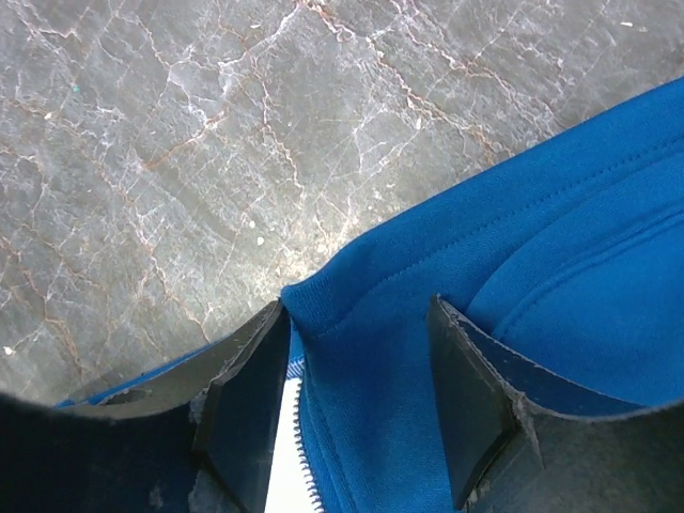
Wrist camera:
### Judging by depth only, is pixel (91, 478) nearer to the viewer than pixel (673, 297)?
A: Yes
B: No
A: Yes

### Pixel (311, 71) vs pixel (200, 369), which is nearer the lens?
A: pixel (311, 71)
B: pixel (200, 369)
B: pixel (200, 369)

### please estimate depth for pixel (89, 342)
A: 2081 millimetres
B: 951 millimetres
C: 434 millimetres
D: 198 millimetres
D: 198 millimetres

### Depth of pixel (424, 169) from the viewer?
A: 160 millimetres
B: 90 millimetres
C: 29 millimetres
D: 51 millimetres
A: 160 millimetres

